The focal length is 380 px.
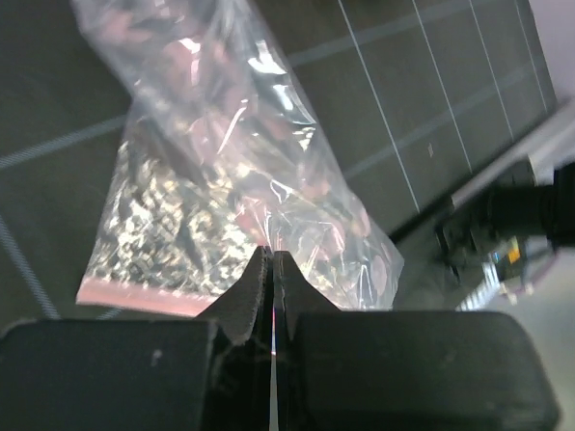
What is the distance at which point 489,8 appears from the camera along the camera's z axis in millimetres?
474

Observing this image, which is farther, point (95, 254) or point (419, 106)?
point (419, 106)

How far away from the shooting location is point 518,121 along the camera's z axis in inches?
19.57

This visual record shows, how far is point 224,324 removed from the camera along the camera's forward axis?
8.1cm

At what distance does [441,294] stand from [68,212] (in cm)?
34.8

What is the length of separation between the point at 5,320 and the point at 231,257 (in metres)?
0.138

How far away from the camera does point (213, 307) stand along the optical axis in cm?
9.3

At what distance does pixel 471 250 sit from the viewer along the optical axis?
41.3 centimetres

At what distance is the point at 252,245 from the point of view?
0.931 feet

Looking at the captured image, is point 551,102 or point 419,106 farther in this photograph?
point 551,102

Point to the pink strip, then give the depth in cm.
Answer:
(146, 291), 24.6 cm

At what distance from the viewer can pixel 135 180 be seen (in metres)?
0.246

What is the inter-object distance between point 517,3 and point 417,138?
0.297 m

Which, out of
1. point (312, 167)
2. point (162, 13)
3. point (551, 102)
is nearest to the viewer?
point (162, 13)

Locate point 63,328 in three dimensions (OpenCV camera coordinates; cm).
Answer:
(-2.0, 1.0, 3.4)

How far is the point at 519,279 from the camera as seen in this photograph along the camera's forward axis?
0.468m

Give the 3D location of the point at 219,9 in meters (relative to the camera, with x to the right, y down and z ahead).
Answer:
(-0.051, -0.155, 0.281)

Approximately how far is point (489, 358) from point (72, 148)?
25.0cm
